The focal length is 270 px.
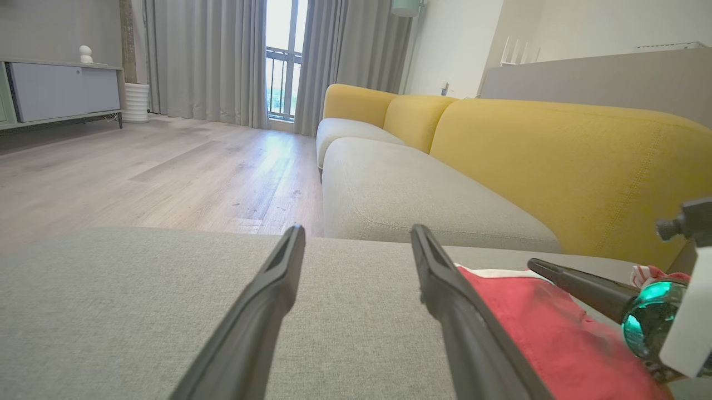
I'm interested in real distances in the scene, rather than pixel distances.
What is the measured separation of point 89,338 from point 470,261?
16.18 inches

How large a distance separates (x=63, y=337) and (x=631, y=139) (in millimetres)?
980

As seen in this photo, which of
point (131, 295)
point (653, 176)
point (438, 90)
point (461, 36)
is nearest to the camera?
point (131, 295)

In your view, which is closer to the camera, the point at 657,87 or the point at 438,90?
the point at 657,87

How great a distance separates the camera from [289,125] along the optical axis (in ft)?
11.487

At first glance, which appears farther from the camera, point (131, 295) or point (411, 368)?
point (131, 295)

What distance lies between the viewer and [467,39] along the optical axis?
1919 millimetres

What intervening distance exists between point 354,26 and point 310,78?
0.772 m

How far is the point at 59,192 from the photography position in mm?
1101

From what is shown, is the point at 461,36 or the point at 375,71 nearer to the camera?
the point at 461,36

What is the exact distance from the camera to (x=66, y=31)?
1.909m

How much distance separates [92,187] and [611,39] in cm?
247.8

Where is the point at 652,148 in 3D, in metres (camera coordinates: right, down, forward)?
(0.656, -0.141, 0.569)

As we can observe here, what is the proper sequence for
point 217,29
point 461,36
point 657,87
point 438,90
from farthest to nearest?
point 217,29 > point 438,90 > point 461,36 > point 657,87

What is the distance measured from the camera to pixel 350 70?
3304 mm

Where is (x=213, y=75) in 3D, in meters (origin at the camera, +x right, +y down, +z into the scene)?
(-1.656, -1.585, 3.123)

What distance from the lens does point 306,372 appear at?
0.191m

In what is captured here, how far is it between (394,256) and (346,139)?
1.169 meters

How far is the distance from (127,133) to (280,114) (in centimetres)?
177.8

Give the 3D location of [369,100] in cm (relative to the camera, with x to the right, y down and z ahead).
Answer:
(13.4, -107.5, 261.8)

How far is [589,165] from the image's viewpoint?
0.676 meters

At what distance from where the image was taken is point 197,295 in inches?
9.64

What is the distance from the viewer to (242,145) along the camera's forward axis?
2417 millimetres
